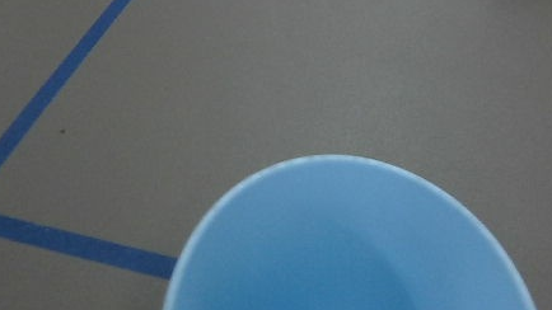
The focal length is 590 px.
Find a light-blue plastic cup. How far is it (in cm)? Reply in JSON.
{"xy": [337, 281], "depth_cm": 18.4}
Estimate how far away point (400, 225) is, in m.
0.171
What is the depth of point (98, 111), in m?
0.299
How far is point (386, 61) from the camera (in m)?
0.346
